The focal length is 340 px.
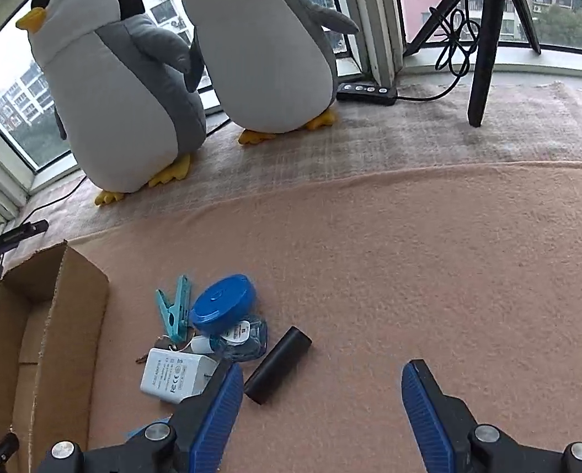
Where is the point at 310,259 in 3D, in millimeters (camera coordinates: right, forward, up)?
(14, 243, -16)

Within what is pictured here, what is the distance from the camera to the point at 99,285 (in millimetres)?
281

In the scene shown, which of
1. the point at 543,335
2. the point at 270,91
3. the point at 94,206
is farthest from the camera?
the point at 94,206

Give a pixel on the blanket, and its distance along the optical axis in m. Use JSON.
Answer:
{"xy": [485, 281], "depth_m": 0.191}

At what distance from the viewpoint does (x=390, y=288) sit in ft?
0.690

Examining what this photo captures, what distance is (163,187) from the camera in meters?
0.368

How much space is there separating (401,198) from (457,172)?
0.179ft

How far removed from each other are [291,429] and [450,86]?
360 mm

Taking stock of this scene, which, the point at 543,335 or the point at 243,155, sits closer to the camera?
the point at 543,335

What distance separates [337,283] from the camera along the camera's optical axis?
8.84 inches

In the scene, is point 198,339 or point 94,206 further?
point 94,206

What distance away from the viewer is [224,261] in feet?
0.879

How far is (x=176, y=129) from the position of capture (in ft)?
1.116

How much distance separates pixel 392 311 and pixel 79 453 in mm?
184

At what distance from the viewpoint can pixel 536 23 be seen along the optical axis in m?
0.285

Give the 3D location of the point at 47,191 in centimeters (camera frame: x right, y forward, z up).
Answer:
(-46.5, 52.4, 9.9)

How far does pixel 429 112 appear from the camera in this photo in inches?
12.13

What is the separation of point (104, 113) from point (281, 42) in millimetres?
193
